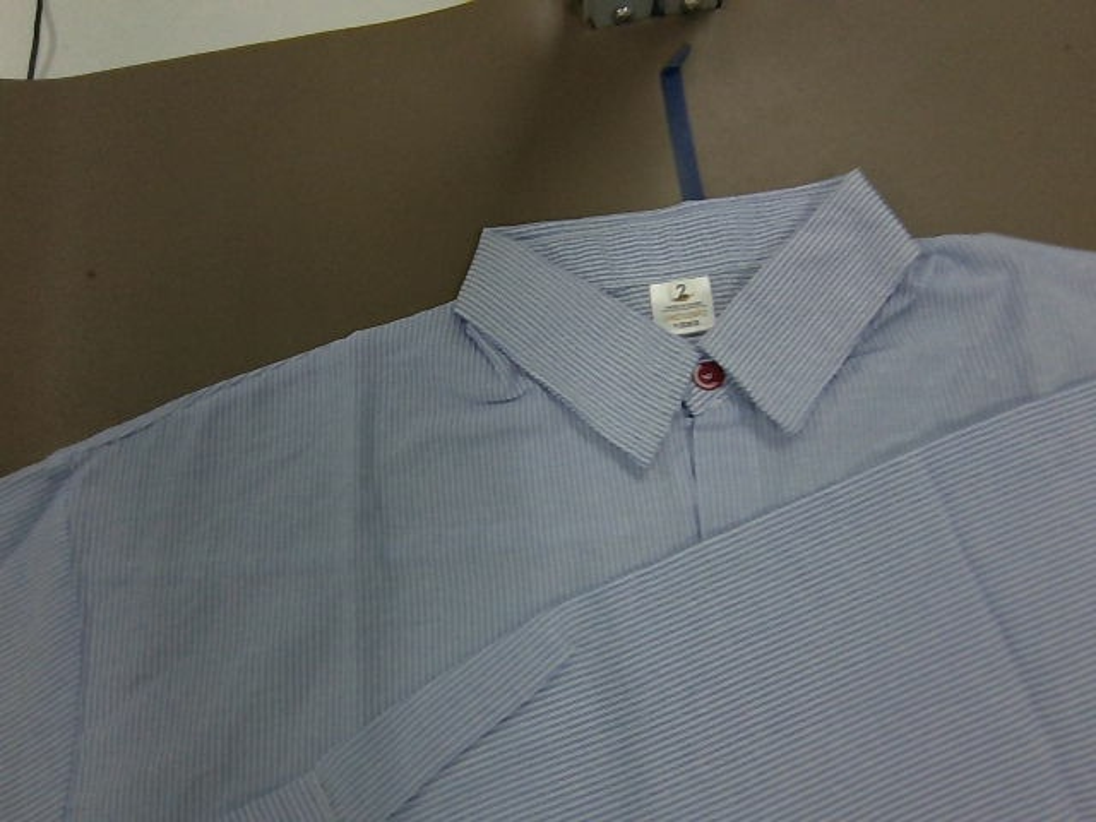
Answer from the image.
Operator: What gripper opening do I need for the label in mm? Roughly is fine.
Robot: Around 25mm across.
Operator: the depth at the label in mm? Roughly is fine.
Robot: 337mm from the camera.
